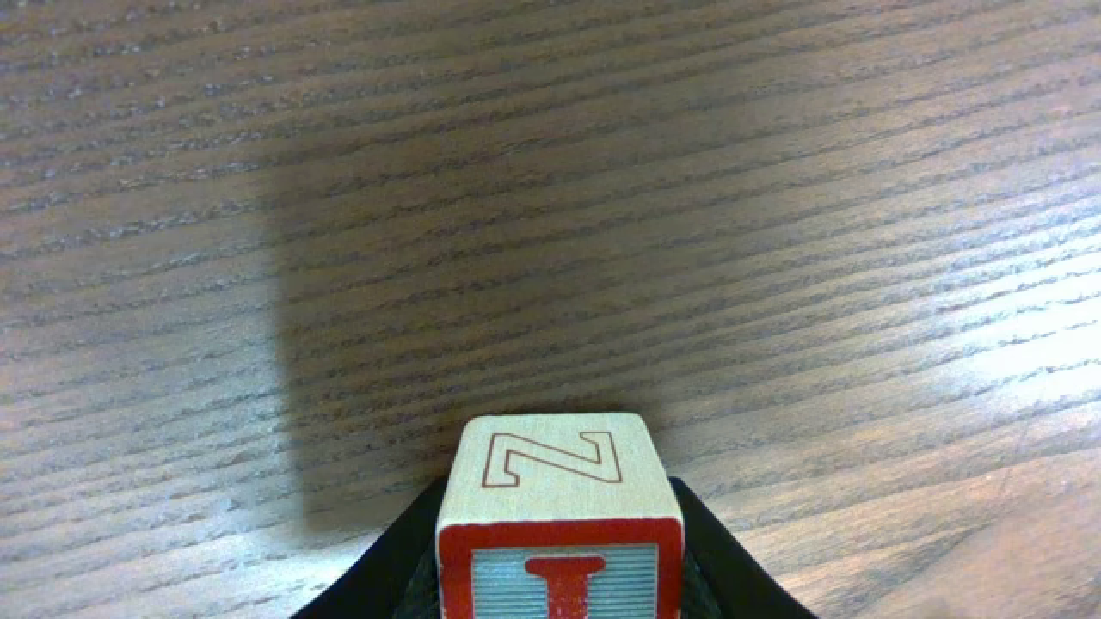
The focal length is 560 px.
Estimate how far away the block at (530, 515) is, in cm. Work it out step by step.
Actual size ≈ 2.9 cm
Endpoints: (439, 515), (680, 515)
Size in pixels = 680 - 439 = 241 px
Depth = focal length × actual size / size in pixels = 560 × 2.9 / 241 = 6.7 cm
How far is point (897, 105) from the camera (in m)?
0.093
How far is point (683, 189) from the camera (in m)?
0.090
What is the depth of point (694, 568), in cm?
6.8
